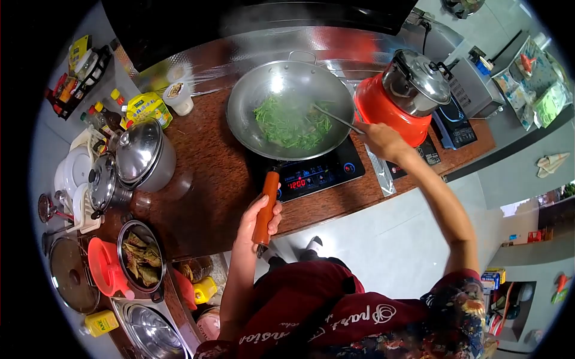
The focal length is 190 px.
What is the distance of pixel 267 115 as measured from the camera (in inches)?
20.60

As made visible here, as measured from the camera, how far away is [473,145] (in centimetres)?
78.4

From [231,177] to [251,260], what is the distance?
28.2 cm

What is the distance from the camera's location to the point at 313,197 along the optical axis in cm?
55.0

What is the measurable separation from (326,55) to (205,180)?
81.5cm

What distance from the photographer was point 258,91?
527 millimetres

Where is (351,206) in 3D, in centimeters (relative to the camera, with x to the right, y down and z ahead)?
(12.6, 7.9, 56.0)

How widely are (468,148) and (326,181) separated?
0.950 metres

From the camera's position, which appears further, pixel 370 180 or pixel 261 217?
pixel 370 180

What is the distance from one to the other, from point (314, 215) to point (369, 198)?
192 millimetres

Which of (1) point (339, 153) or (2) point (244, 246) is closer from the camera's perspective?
(2) point (244, 246)

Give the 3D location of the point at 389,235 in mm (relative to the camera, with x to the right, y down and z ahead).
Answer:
(666, 461, 1416)

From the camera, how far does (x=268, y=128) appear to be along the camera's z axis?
0.516m

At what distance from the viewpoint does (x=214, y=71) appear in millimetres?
511

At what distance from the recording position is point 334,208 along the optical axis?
1.805ft

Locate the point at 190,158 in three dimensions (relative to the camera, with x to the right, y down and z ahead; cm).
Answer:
(-39.6, -7.6, 51.2)

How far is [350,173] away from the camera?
544 mm

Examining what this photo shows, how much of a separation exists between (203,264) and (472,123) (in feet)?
6.065

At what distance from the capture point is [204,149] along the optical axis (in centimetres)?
52.9

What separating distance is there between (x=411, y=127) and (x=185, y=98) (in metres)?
0.867
